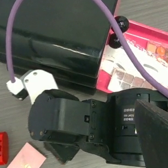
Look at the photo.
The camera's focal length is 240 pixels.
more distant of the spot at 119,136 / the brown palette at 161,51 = The brown palette at 161,51.
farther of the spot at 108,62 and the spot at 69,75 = The spot at 108,62.
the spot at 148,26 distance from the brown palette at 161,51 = 63 mm.
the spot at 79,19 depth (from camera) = 363 mm.
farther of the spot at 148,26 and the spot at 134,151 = The spot at 148,26.
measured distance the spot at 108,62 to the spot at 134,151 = 292 mm.
